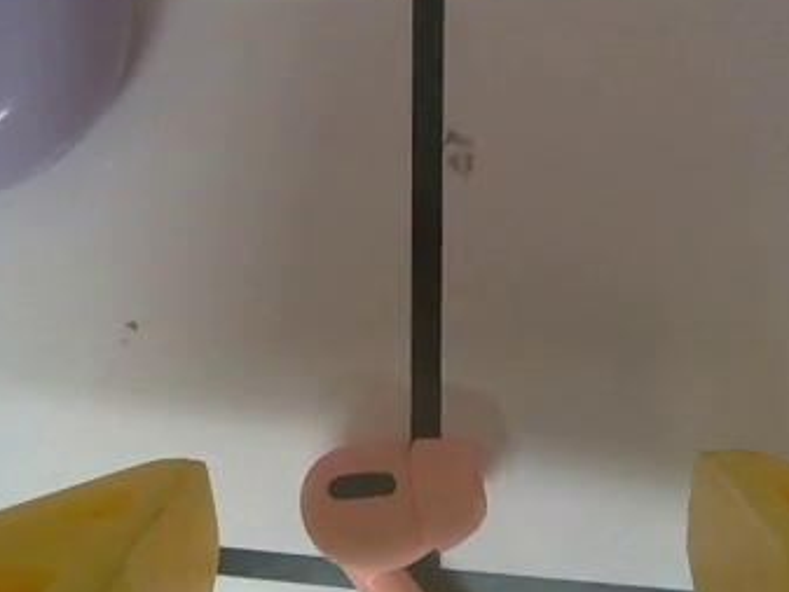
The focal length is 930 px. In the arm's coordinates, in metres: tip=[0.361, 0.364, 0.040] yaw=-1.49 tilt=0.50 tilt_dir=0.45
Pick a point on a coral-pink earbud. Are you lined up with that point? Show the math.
Coral-pink earbud: pixel (380, 504)
Going straight down, the gripper lands at: (486, 431)
Error right in the image ≈ -0.011 m
Error up in the image ≈ -0.005 m
Image right, in the arm's axes = (cos(yaw), sin(yaw)) = (cos(-1.49), sin(-1.49)) = (0.081, -0.997)
Image up, in the arm's axes = (-sin(yaw), cos(yaw)) = (0.997, 0.081)
Move = error right * image right + error up * image up = -0.011 * (0.081, -0.997) + (-0.005) * (0.997, 0.081) = (-0.006, 0.011) m
Target = tip + move = (0.361, 0.364) + (-0.006, 0.011) = (0.355, 0.375) m
Distance to move = sqrt((-0.006)^2 + 0.011^2) = 0.013 m
Lined up (within 0.02 m)? 0.013 < 0.02, so yes
